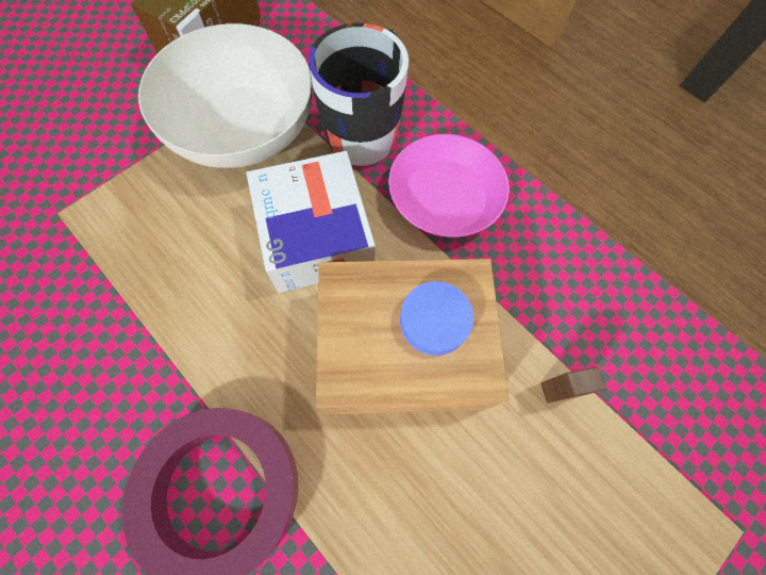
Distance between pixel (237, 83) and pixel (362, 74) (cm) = 13.3
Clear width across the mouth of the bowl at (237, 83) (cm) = 14.6
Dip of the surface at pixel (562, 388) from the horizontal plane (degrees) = 90
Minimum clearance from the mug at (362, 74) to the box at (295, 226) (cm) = 1.6
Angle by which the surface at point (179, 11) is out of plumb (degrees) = 90
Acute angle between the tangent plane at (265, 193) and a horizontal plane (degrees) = 0
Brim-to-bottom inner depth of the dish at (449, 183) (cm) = 1.9
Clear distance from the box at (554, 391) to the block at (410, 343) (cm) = 4.6
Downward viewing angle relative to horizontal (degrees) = 69
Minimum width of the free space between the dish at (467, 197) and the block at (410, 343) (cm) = 3.8
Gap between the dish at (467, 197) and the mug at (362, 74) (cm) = 1.4
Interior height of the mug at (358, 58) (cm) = 8.8
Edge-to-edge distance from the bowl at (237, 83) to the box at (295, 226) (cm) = 1.6
